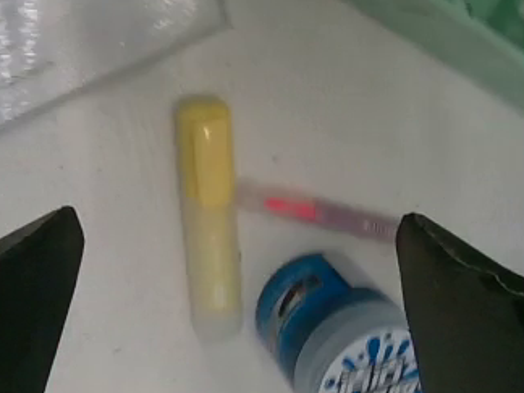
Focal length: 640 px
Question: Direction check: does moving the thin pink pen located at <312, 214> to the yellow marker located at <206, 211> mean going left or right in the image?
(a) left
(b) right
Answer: a

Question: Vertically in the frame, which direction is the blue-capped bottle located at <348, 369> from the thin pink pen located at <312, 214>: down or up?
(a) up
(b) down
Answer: b

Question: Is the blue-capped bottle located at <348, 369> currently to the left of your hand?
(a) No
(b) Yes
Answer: a

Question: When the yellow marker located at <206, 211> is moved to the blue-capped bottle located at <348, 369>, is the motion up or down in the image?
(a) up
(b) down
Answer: b

